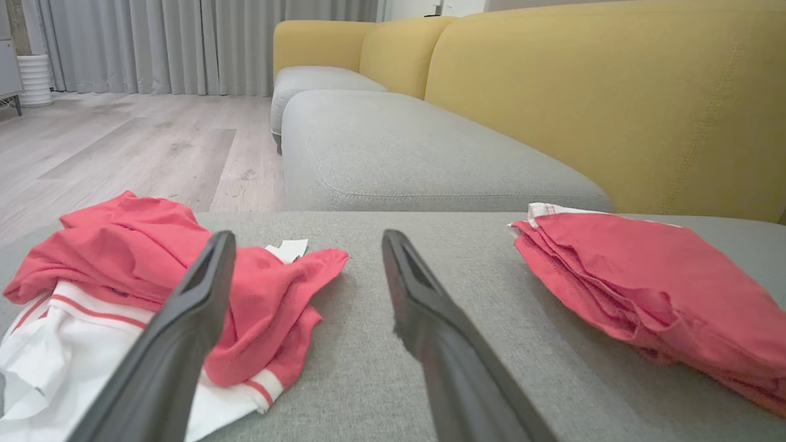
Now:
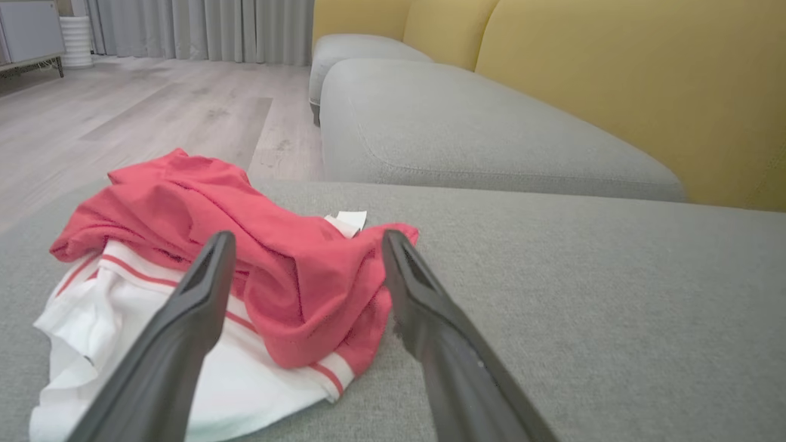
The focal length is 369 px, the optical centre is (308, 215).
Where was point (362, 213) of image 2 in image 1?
[304, 241]
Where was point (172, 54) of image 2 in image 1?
[134, 89]
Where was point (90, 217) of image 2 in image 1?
[41, 260]
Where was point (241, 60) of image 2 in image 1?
[205, 93]
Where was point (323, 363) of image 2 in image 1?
[255, 378]
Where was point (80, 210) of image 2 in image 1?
[31, 254]
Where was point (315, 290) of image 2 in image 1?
[244, 314]
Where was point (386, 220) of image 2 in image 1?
[325, 245]
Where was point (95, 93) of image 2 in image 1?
[55, 130]
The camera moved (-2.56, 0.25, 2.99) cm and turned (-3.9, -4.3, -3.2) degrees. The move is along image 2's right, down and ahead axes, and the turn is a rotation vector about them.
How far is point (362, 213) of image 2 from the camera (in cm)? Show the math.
Same point in image 1: (304, 241)
Lens distortion: small
Without the rotation = (304, 241) rotated by (3.9, 4.3, 3.2) degrees = (331, 216)
Shift in x = 331 - 362 = -31 px
Pixels from centre = 331 - 308 = 23 px
Depth = (focal length * move right - pixels from centre * move ahead) / shift = (369 * (-2.56) - 23 * 2.99) / (-31) = (-944.64 - 68.77) / (-31) = -1013.41 / (-31) = 32.7 cm
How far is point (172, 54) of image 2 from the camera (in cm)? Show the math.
Same point in image 1: (134, 89)
Lens distortion: small
Without the rotation = (134, 89) rotated by (3.9, 4.3, 3.2) degrees = (171, 56)
Shift in y = 56 - 54 = 2 px, too small to triangulate
Depth by eye ~ 346.5 cm
